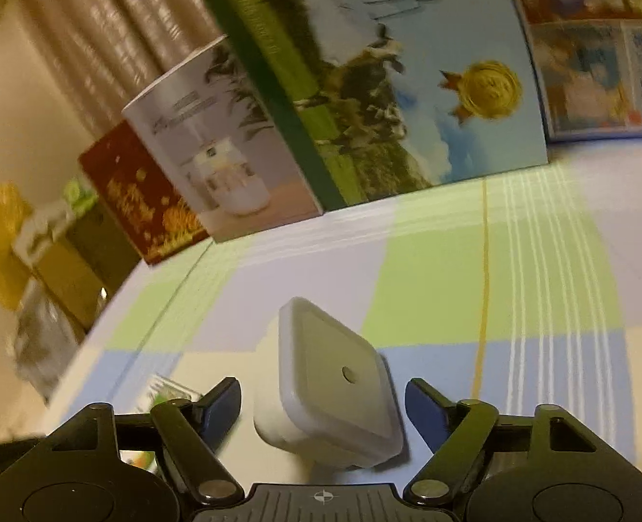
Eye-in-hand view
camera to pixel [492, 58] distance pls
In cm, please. approx. 20.0 cm
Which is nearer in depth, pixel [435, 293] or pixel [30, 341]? pixel [435, 293]
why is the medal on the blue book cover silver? it's actually gold
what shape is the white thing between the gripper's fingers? it's a boxy square shape with rounded corners.
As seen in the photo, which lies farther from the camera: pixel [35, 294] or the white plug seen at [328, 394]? pixel [35, 294]
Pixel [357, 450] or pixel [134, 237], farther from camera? pixel [134, 237]
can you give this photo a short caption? gripper reaching toward a small object
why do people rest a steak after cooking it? resting lets the juices settle so less runs out when you cut it.
